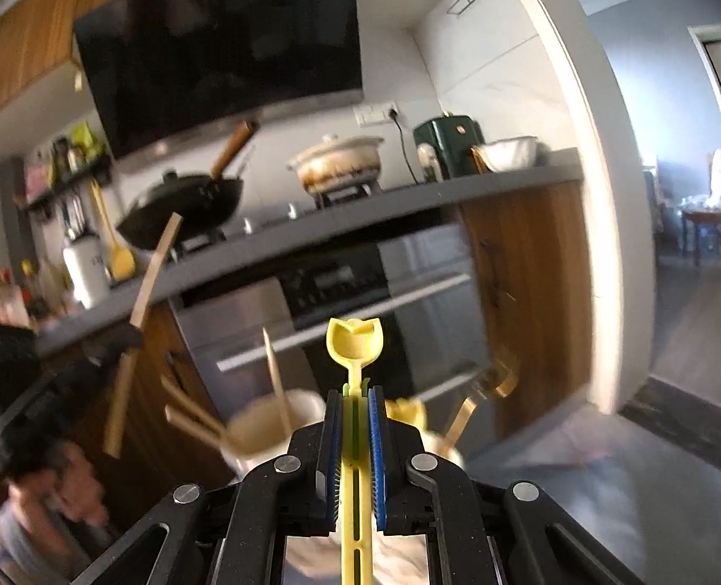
**What distance is the surface at x=204, y=407 from the camera at, in inches?**
21.4 inches

**When you look at this picture and think about how far things are from the camera, which would you say is nearer, the surface at x=218, y=395 or the surface at x=546, y=257?**
the surface at x=218, y=395

**Please verify whether the lens is less than 9 inches from the surface at x=159, y=381. Answer yes or no.**
no

**For this image, determine the depth of the surface at x=592, y=141. Report lengths in inches.**
24.9 inches

